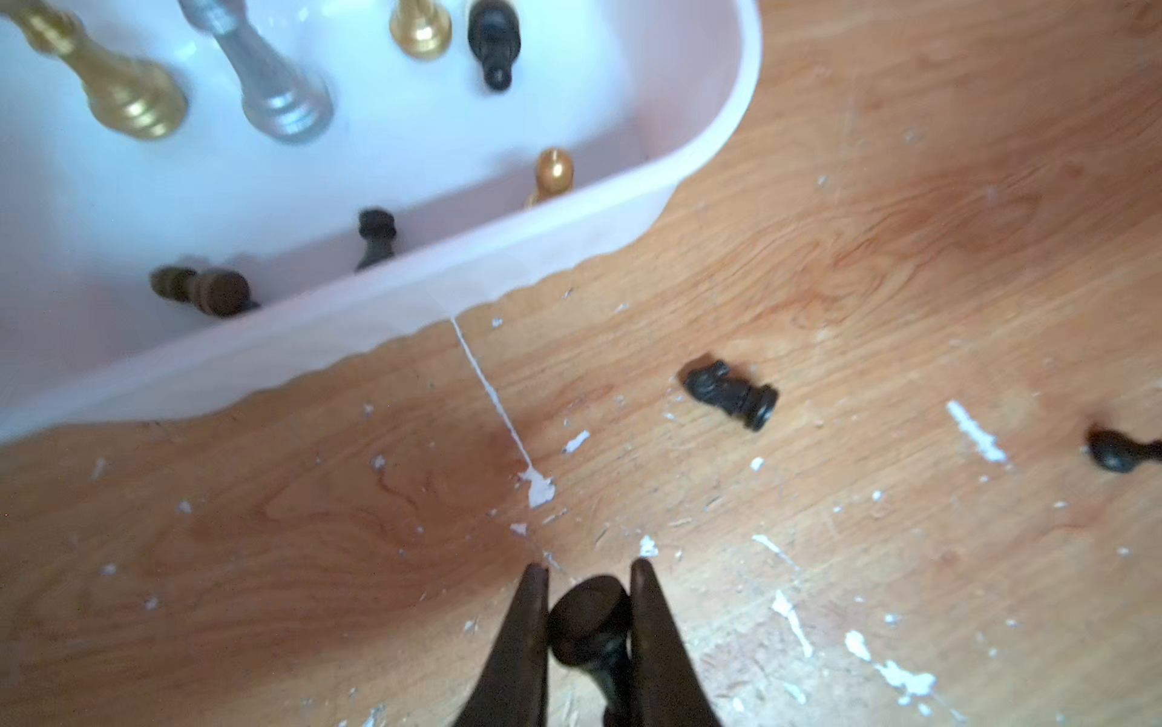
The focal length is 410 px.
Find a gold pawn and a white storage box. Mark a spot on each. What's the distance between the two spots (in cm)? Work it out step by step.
Gold pawn: at (425, 36), depth ≈ 16.7 cm
White storage box: at (635, 77), depth ≈ 17.1 cm
Offset in the image plane ≈ 8.8 cm
Depth offset = 17.1 - 16.7 = 0.4 cm
Distance = sqrt(offset in the image plane^2 + depth offset^2) = sqrt(8.8^2 + 0.4^2) = 8.8 cm
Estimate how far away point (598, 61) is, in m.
0.178
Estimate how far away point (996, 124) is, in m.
0.191
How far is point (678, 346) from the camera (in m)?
0.160
